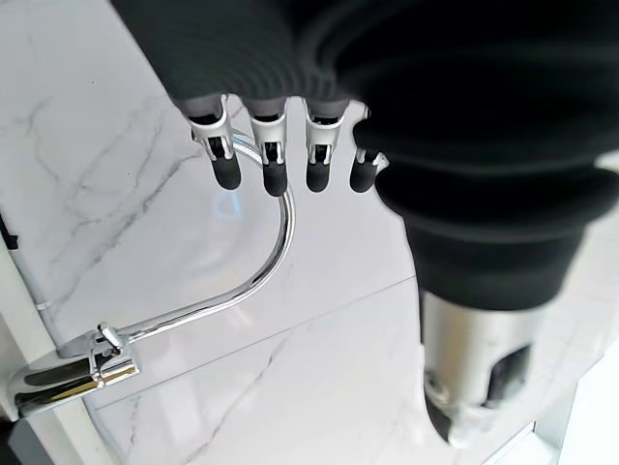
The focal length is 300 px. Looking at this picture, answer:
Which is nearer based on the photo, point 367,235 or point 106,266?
point 106,266

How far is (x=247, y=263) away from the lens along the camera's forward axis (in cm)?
48.6

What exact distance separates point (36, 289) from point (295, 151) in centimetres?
38.6

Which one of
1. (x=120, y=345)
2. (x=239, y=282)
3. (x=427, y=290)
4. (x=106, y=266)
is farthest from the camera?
(x=239, y=282)

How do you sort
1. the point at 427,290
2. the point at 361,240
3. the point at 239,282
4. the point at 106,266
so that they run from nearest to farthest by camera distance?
1. the point at 427,290
2. the point at 106,266
3. the point at 239,282
4. the point at 361,240

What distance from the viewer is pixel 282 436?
0.596 metres

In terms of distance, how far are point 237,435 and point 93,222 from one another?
427 mm

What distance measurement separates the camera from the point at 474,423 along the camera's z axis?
83 mm

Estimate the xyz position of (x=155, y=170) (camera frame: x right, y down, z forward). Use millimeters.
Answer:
(-212, -105, 402)

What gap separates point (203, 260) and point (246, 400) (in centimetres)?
27.0

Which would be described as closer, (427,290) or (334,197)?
(427,290)

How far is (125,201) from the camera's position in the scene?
0.394 metres

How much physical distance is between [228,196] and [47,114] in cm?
21.8

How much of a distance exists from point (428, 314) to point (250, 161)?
0.429 m

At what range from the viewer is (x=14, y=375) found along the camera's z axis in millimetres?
270

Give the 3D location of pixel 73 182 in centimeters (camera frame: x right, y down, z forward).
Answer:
(-29.1, -8.0, 36.4)

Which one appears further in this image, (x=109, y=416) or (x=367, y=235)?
(x=367, y=235)

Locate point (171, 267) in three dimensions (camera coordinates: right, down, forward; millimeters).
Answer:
(-207, 26, 436)

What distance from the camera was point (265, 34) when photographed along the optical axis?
57 millimetres

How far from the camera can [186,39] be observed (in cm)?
6.1

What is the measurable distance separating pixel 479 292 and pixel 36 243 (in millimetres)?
470

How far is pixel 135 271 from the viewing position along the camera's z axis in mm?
416

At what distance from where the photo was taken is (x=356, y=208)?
0.564 meters
